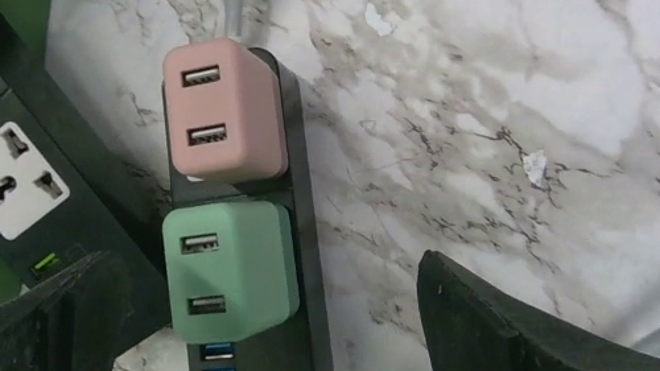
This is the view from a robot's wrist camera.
Is the axis the gripper points along more than 1.9 in away from the green plug at [229, 269]? (Y/N) Answer: N
Horizontally in the image, which side of the gripper is the pink plug at [218, 110] on? Answer: left
Toward the green plug at [229, 269], does the pink plug at [218, 110] need to move up or down in the image? Answer: down
